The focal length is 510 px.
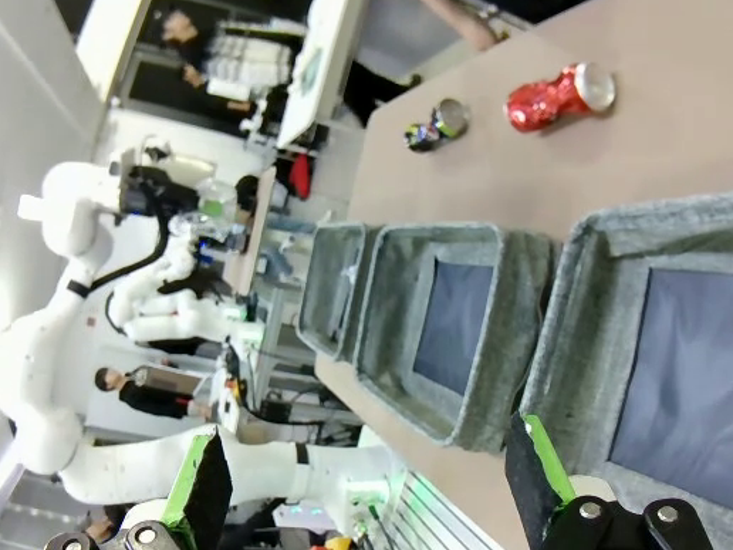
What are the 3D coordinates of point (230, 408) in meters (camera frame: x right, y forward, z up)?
(-0.696, 2.558, -0.683)

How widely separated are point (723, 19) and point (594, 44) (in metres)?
0.171

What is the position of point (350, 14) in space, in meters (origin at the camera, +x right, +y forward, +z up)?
(-0.057, 1.845, 1.004)

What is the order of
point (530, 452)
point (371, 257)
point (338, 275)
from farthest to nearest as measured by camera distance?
point (338, 275) → point (371, 257) → point (530, 452)

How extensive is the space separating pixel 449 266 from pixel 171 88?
5.929m

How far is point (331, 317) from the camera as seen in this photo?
104.6cm

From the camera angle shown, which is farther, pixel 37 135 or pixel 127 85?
pixel 127 85

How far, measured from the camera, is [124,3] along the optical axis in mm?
4797

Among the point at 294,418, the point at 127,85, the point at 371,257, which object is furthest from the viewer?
the point at 127,85

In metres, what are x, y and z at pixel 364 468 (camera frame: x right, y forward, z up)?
(-0.003, 0.979, -0.379)

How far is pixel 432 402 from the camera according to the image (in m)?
0.645

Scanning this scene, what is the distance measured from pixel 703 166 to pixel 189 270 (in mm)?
2543

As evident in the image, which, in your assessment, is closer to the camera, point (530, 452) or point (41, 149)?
point (530, 452)

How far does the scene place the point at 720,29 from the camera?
0.331 metres

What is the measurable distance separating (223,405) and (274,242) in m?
0.922

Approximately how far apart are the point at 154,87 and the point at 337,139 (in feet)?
7.930

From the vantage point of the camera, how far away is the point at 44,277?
430.9cm

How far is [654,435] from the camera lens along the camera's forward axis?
335 mm

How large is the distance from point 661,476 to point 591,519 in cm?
29.6

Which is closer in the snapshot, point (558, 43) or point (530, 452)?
point (530, 452)

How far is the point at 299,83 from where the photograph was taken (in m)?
2.173

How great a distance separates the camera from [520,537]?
442 mm

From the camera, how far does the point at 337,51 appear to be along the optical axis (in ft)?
6.028
